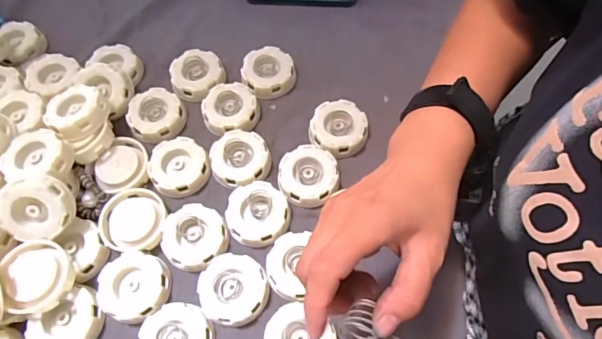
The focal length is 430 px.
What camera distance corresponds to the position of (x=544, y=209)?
0.721 feet

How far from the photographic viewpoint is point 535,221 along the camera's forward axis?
0.737 ft

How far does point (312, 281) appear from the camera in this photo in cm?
22.8

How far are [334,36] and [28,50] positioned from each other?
0.379m

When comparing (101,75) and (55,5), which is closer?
(101,75)

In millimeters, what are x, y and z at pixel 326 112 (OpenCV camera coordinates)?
(28, -62, 462)

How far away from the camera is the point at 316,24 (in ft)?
1.774

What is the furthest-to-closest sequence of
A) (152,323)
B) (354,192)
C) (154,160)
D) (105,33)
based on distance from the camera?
1. (105,33)
2. (154,160)
3. (152,323)
4. (354,192)

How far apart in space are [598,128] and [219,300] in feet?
1.025

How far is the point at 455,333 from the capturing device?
37.7 cm

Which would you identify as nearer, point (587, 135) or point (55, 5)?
point (587, 135)

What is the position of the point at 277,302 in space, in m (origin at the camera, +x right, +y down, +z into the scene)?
(-0.022, 0.122, 0.393)

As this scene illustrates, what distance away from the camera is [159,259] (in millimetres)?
418

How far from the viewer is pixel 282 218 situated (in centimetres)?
41.7

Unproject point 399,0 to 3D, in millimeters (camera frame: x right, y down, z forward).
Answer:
(128, -220, 556)

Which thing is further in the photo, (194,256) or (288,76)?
(288,76)

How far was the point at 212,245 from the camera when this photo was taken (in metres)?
0.408

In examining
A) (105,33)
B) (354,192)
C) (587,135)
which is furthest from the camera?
(105,33)

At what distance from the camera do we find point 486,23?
1.067 feet

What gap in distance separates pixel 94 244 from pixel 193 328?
0.419ft

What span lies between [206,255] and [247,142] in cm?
12.5

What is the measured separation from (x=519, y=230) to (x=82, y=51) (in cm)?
53.7

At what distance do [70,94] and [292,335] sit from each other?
33.6 cm
